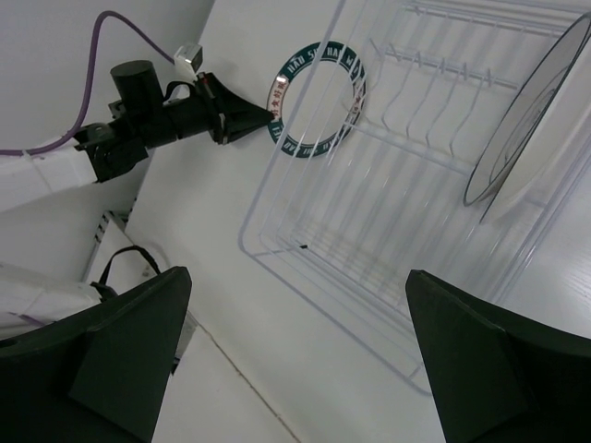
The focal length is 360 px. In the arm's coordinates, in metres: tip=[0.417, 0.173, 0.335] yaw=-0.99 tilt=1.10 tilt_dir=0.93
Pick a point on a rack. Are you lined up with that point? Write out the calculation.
Rack: pixel (342, 221)
Going straight down, the gripper lands at: (460, 275)
Error right in the picture: about -0.156 m
Error up in the picture: about 0.079 m
Picture right, in the arm's axes = (cos(yaw), sin(yaw)) = (cos(-0.99), sin(-0.99)) = (0.549, -0.836)
Picture up, in the arm's axes = (-sin(yaw), cos(yaw)) = (0.836, 0.549)
Move = error right * picture right + error up * picture up = -0.156 * (0.549, -0.836) + 0.079 * (0.836, 0.549) = (-0.020, 0.174) m
New position = tip + move = (0.417, 0.173) + (-0.020, 0.174) = (0.397, 0.347) m
Distance to move = sqrt((-0.020)^2 + 0.174^2) = 0.175 m
Lined up (within 0.02 m)? 0.175 >= 0.02, so no
